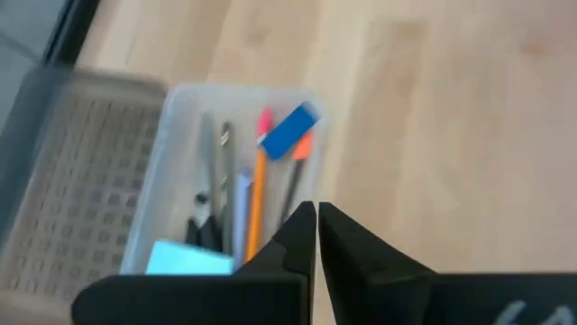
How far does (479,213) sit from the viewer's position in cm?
21.5

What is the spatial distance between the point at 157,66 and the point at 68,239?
182 millimetres

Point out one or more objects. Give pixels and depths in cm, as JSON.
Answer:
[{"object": "small blue eraser", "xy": [290, 132], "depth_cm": 23.3}, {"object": "pen", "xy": [224, 184], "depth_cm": 24.5}, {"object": "orange pencil", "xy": [257, 203], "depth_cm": 23.2}]

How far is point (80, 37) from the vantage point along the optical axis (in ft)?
1.027

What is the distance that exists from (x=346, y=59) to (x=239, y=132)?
115 mm

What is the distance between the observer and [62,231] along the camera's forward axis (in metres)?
0.263

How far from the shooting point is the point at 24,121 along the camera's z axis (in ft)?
0.897

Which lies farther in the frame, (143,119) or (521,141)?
(143,119)

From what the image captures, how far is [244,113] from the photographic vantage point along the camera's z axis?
0.258m

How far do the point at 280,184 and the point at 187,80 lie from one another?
0.139m

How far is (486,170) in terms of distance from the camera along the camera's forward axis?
220 mm

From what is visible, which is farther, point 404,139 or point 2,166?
point 2,166

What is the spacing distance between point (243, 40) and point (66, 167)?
0.684ft

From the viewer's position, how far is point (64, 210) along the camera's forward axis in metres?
0.267

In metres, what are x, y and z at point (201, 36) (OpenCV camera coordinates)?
(-0.089, -0.128, 0.290)

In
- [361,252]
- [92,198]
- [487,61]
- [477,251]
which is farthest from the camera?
[92,198]

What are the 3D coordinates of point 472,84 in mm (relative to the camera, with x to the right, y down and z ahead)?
(148, -66, 235)

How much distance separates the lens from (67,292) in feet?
0.816
